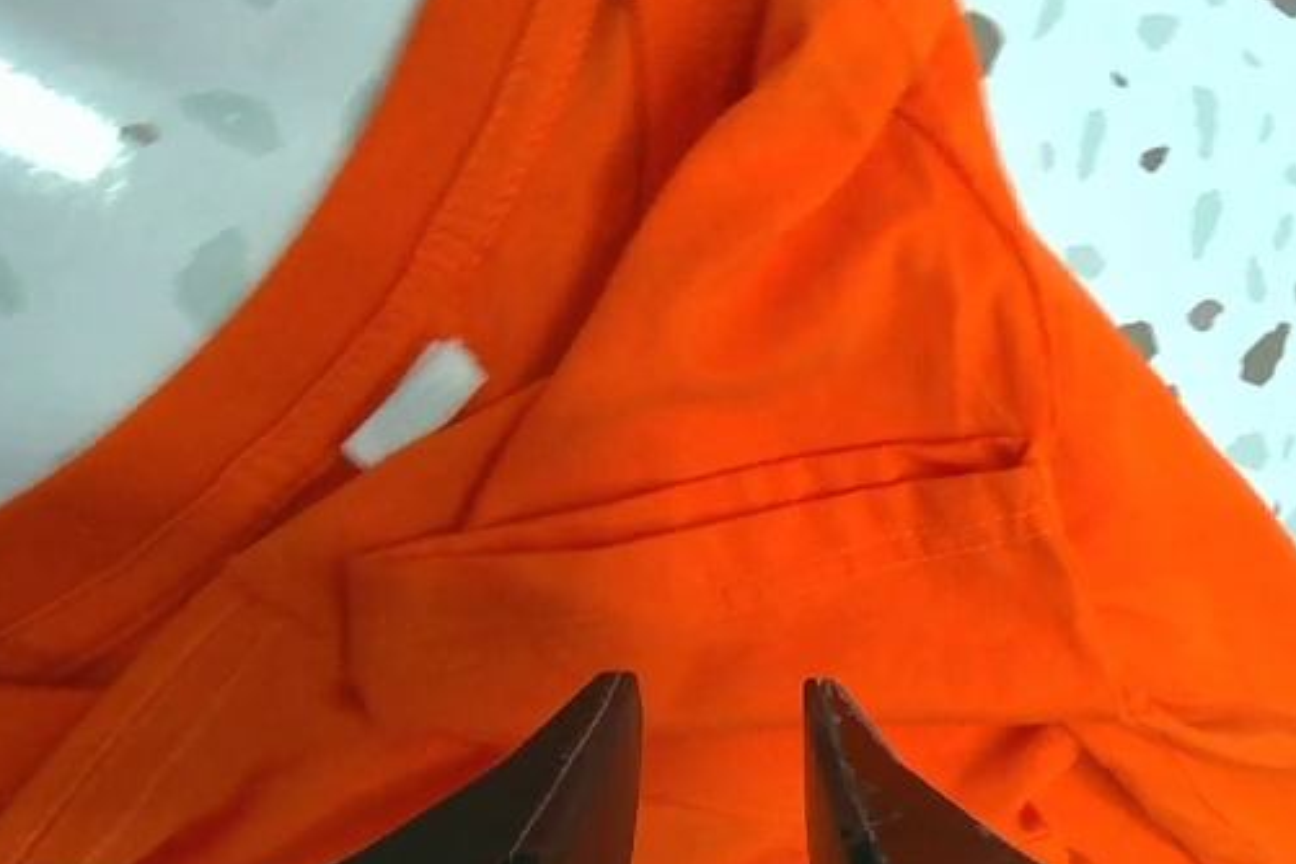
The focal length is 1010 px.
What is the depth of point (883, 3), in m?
0.173
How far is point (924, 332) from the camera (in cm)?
20.9
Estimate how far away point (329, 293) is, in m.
0.168
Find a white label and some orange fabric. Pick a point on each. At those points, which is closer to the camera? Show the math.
White label: pixel (443, 376), depth ≈ 17.5 cm
Orange fabric: pixel (805, 422), depth ≈ 21.4 cm
Compare the depths: 17.5 < 21.4
Answer: white label
